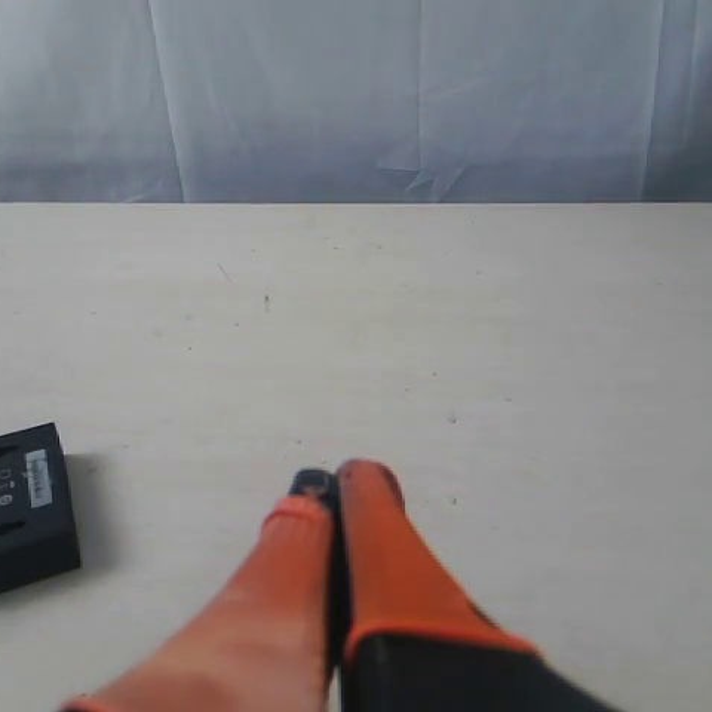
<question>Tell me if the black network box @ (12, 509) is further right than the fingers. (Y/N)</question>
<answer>N</answer>
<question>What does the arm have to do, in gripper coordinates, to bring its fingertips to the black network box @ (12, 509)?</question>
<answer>left 14.3 centimetres, down 11.6 centimetres and forward 17.6 centimetres</answer>
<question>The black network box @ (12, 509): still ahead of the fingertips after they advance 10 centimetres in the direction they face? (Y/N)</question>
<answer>Y</answer>
